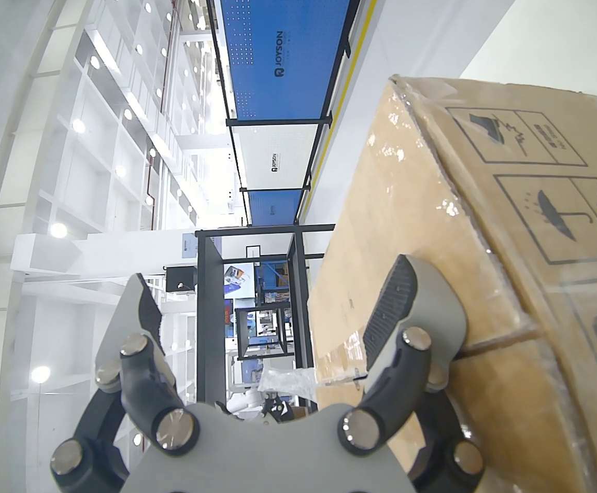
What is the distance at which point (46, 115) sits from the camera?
2600 mm

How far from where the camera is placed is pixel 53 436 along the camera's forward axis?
262.3cm

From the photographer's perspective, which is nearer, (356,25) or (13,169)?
(356,25)

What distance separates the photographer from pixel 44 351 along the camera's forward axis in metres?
2.685

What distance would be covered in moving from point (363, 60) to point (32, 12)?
437.3 cm

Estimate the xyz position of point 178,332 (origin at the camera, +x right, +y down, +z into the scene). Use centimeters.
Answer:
(-250.7, 183.7, 498.1)

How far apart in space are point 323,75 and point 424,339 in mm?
2451

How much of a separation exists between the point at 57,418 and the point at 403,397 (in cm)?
457.9

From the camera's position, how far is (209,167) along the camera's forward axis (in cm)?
583.0

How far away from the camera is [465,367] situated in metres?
0.079

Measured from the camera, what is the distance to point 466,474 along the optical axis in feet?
0.207

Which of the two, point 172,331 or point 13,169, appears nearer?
point 13,169

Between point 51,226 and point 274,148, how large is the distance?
9.994 ft

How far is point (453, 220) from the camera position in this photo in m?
0.082

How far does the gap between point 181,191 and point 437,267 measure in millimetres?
6370

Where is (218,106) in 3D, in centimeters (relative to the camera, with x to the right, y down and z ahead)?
(-196.8, -337.7, 590.7)

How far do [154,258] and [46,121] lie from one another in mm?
2092

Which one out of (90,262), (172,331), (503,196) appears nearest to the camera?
(503,196)

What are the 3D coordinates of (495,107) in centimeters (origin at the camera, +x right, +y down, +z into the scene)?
(7.8, -5.5, 9.8)

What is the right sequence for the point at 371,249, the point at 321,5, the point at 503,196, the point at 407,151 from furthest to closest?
the point at 321,5 → the point at 371,249 → the point at 407,151 → the point at 503,196

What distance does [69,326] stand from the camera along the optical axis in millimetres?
3093

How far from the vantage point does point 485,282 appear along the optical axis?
0.236ft

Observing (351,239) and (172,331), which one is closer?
(351,239)
